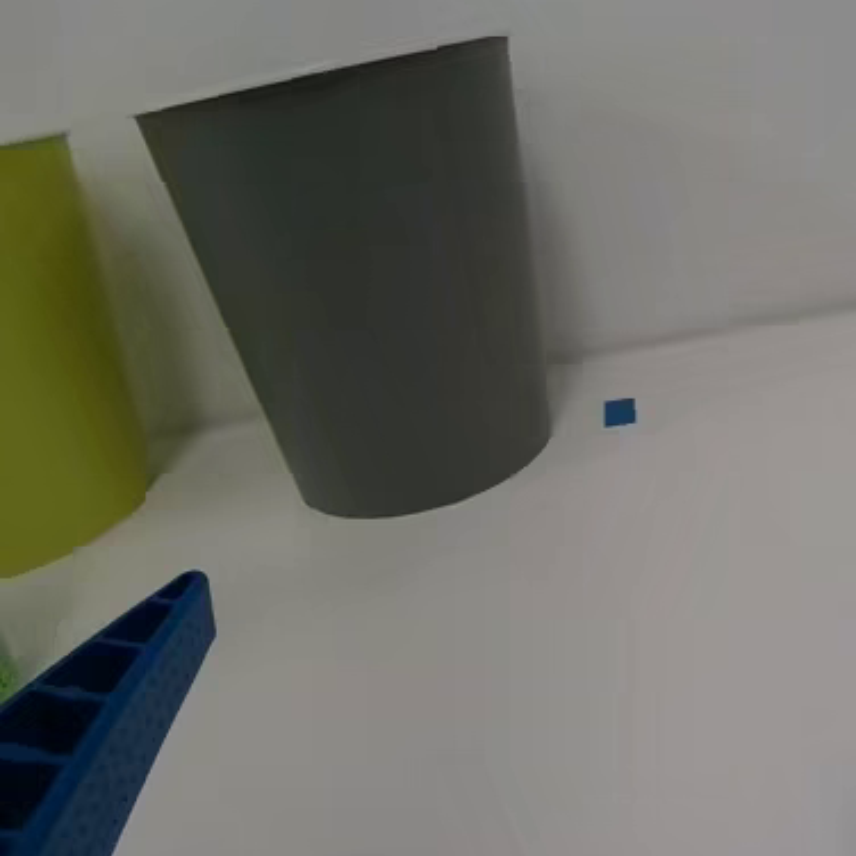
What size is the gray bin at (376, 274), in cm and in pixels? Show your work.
Physical size ~ 22.4 cm
Edge pixels: (321, 75), (420, 508)
Size in pixels = sqrt((420 - 321)**2 + (508 - 75)**2) = 444 px
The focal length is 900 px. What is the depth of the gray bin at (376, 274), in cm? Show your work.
Depth = focal length * physical size / size in pixels = 900 * 22.4 / 444 = 45.4 cm
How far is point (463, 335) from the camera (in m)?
0.455
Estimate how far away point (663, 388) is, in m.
0.563
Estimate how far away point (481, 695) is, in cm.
33.0
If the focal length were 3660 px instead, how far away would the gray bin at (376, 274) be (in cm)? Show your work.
Depth = focal length * physical size / size in pixels = 3660 * 22.4 / 444 = 184.6 cm
